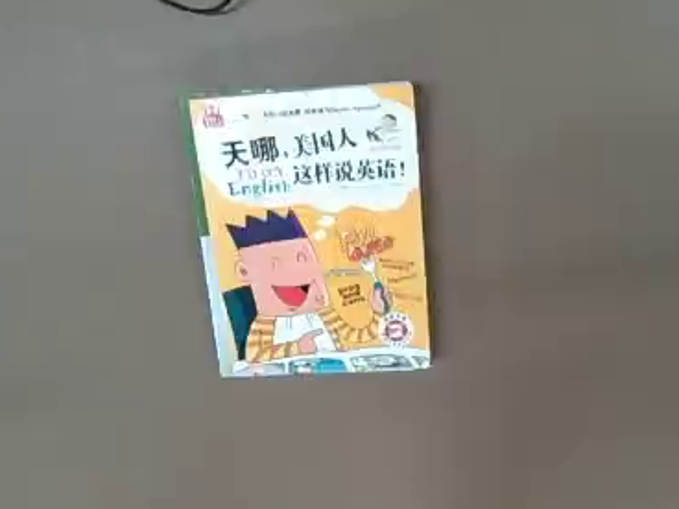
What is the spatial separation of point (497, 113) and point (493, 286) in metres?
0.146

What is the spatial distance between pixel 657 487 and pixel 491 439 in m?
0.170

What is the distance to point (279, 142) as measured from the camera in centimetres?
58.6

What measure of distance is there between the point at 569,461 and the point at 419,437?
14.5 cm

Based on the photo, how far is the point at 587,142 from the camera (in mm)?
580

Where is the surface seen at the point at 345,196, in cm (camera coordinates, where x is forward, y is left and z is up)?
(58.7, -0.6, 4.6)

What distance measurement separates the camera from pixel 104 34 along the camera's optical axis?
24.12 inches

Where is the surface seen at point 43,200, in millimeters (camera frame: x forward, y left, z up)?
(650, 252, 45)

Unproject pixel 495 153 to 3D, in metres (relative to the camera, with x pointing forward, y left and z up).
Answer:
(0.592, -0.129, 0.083)

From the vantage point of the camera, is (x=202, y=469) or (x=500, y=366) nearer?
(x=500, y=366)

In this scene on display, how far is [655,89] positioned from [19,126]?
523mm

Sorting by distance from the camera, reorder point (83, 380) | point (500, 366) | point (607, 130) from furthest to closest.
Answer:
point (83, 380), point (500, 366), point (607, 130)

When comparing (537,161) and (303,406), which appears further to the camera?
(303,406)

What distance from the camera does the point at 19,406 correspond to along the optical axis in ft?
2.294

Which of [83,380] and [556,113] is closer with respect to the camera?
[556,113]

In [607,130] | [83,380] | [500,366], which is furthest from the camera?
[83,380]

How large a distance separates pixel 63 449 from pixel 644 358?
556 mm

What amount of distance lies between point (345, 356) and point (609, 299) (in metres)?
0.236

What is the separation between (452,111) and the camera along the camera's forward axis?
58.9 centimetres

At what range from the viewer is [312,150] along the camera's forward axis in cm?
58.3

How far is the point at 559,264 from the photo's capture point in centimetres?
60.5

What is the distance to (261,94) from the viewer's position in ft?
1.912

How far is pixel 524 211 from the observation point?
1.965ft
